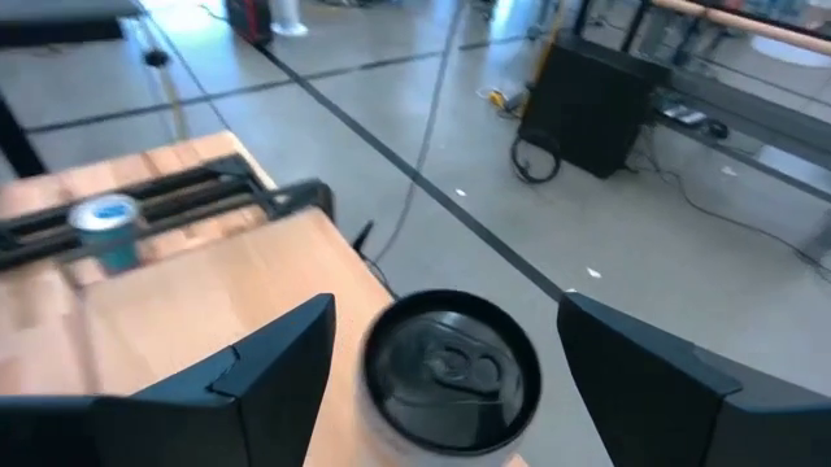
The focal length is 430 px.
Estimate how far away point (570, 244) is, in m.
1.881
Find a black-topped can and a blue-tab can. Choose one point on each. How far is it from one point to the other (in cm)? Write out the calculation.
Black-topped can: pixel (451, 378), depth ≈ 12.3 cm
Blue-tab can: pixel (101, 218), depth ≈ 38.8 cm
Offset across the image ≈ 30.3 cm
Depth offset = 38.8 − 12.3 = 26.5 cm
Total distance = √(offset across the image² + depth offset²) = √(30.3² + 26.5²) = 40.3 cm
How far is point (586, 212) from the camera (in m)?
2.075
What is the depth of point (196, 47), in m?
3.019
